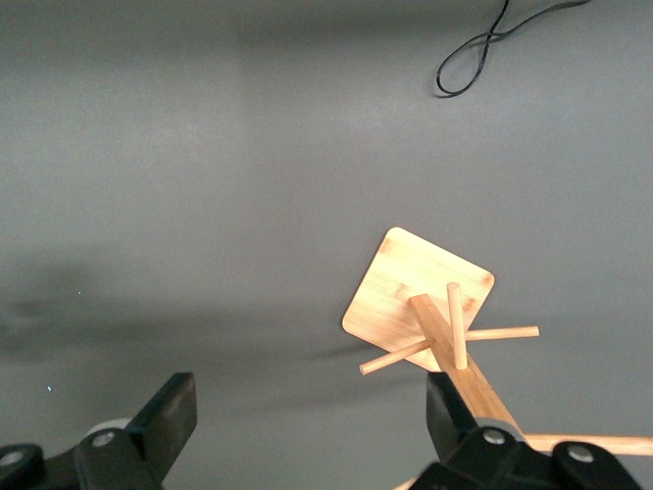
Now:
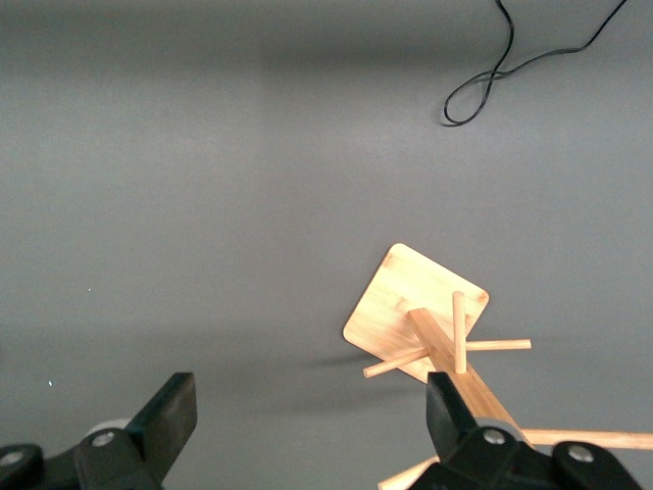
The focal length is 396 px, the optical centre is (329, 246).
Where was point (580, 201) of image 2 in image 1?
[589, 171]
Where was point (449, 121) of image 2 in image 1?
[443, 92]
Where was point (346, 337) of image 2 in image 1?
[345, 328]
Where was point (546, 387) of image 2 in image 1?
[559, 369]
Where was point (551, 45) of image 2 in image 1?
out of view
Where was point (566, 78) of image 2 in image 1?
[571, 35]
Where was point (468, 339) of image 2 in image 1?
[472, 328]
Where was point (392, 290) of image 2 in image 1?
[390, 277]
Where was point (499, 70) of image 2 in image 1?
[496, 32]
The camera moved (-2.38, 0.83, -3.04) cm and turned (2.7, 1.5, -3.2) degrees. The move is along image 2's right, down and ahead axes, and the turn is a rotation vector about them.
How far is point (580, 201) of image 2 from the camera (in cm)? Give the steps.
In image 1: (589, 171)
Lens distortion: small
With the camera's turn undone = (589, 171) rotated by (-2.7, -1.5, 3.2) degrees = (576, 205)
Shift in x = 576 - 580 = -4 px, too small to triangulate
Depth ≈ 55.7 cm
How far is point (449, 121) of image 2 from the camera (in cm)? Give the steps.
In image 1: (443, 92)
Lens distortion: small
With the camera's turn undone = (443, 92) rotated by (-2.7, -1.5, 3.2) degrees = (438, 120)
Shift in x = 438 - 449 = -11 px
Pixels from centre = 438 - 329 = 109 px
Depth = (focal length · move right - pixels from centre · move ahead) / shift = (396 · (-2.38) - 109 · (-3.04)) / (-11) = (-942.48 - (-331.36)) / (-11) = -611.12 / (-11) = 55.6 cm
